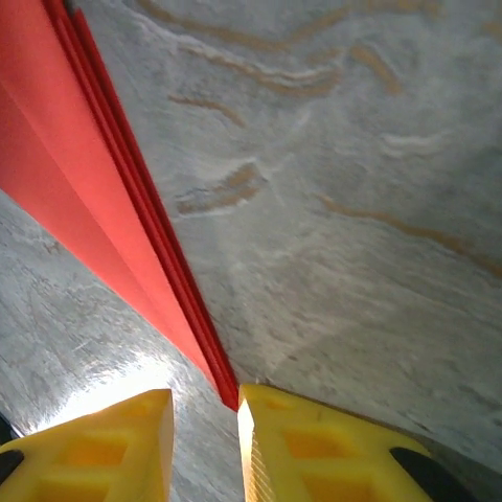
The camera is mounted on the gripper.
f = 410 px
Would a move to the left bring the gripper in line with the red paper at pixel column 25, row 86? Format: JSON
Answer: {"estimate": true}
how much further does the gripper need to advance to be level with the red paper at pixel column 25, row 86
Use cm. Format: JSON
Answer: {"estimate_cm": 4.8}
